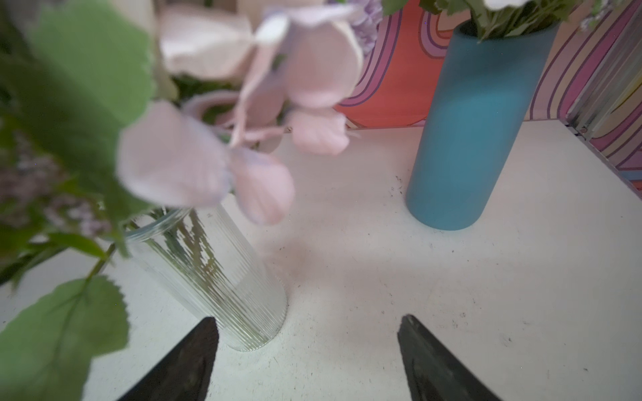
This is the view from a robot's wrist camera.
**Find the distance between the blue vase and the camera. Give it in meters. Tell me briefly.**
The estimated depth of the blue vase from the camera is 0.183 m.

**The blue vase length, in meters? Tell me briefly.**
The object referred to as the blue vase is roughly 0.205 m long.

